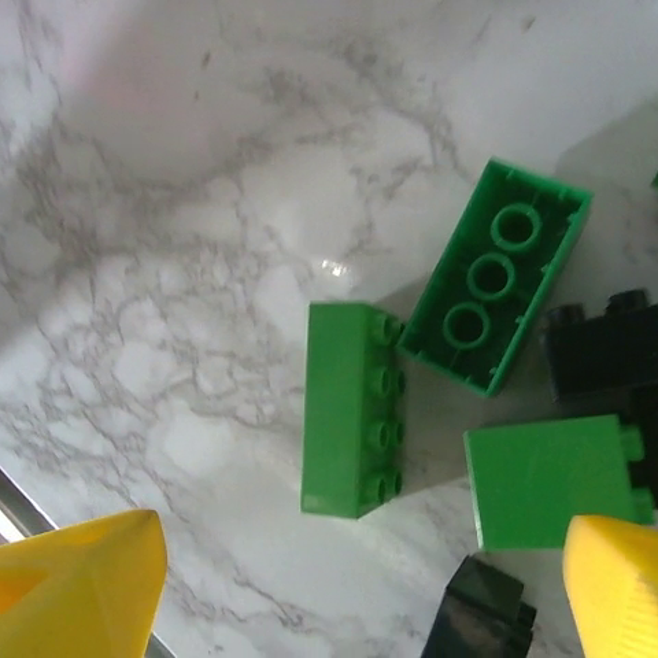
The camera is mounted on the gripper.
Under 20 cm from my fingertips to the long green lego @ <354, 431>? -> yep
